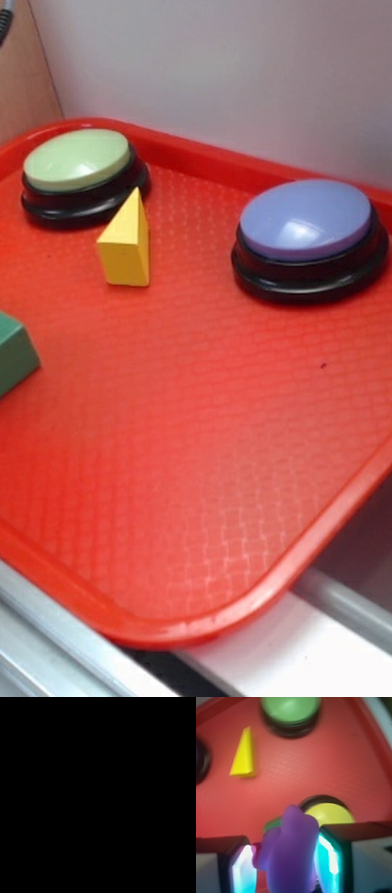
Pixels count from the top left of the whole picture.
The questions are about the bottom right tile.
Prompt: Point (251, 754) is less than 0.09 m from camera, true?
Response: no

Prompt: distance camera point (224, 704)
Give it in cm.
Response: 19

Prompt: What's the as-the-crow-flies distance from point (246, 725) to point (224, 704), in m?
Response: 0.05

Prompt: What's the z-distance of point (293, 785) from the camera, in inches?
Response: 8

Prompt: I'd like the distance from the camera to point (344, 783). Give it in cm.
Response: 20

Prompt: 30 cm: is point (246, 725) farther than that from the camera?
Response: no

